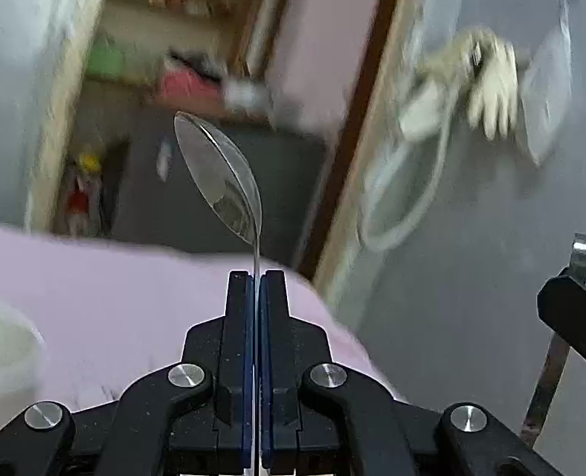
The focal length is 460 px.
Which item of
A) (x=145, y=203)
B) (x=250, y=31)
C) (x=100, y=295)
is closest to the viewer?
(x=100, y=295)

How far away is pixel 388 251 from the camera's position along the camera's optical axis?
1.171 meters

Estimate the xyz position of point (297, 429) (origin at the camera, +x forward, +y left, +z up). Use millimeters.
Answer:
(72, -1, -32)

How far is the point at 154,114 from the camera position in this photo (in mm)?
1408

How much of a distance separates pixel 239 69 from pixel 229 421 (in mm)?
2125

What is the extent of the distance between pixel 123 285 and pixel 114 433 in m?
0.421

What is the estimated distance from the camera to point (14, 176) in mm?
710

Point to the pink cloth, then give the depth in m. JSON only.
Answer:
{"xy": [114, 298], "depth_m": 0.428}

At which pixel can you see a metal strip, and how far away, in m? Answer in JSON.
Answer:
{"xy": [549, 380], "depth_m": 0.144}

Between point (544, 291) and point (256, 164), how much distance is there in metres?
1.254

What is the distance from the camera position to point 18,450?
5.6 cm

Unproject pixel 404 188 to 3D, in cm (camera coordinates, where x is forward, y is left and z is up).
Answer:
(113.0, -28.2, 11.9)

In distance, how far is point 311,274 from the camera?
48.06 inches

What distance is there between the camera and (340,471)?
0.069 metres

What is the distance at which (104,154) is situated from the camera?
1773 millimetres

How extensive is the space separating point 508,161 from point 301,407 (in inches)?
37.28

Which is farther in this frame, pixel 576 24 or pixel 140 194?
pixel 140 194

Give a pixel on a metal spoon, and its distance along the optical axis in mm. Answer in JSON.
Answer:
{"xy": [222, 179], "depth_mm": 130}

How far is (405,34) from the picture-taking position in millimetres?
1009

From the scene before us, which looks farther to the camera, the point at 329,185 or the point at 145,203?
the point at 145,203
